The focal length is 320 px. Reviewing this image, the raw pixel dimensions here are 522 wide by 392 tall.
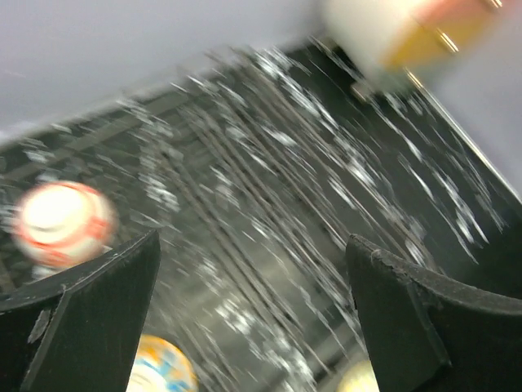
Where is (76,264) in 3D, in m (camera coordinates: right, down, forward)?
(-0.209, 0.077, 0.370)

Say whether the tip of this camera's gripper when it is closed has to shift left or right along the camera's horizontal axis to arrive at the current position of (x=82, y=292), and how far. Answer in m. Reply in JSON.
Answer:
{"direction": "left", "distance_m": 0.043}

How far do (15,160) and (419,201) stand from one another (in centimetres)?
61.9

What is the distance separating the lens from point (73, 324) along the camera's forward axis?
0.08 meters

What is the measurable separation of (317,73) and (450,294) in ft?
1.94

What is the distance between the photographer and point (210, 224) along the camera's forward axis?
45.3 cm

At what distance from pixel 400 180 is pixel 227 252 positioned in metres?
0.32

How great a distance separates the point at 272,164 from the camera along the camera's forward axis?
0.51 m

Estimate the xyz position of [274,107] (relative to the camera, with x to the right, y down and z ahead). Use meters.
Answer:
(0.034, -0.158, 0.556)

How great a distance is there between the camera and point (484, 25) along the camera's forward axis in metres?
0.53

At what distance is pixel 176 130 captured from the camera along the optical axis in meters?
0.51

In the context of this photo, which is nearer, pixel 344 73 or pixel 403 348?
pixel 403 348

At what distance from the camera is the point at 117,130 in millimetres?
489

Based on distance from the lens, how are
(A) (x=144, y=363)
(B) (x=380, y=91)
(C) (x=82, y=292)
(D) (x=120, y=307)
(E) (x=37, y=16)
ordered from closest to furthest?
(C) (x=82, y=292), (D) (x=120, y=307), (A) (x=144, y=363), (E) (x=37, y=16), (B) (x=380, y=91)

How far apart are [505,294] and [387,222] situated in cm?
20.8

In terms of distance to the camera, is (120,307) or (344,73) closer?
(120,307)

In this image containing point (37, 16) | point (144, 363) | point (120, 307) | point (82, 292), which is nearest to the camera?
point (82, 292)

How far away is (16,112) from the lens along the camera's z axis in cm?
44.6

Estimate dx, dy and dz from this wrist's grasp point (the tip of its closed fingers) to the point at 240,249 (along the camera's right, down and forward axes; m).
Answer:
(-0.018, 0.052, 0.297)

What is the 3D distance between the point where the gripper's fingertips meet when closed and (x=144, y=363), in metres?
0.26

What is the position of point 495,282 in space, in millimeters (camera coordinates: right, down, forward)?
(374, 132, 491)

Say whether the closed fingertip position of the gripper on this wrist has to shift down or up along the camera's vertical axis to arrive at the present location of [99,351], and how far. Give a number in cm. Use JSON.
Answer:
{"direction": "down", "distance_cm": 2.6}

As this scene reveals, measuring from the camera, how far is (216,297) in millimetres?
415

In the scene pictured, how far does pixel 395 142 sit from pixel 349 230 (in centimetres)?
20.2

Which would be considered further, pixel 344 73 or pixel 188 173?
pixel 344 73

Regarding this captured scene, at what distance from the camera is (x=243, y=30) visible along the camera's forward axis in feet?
1.78

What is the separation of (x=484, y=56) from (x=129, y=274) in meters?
0.69
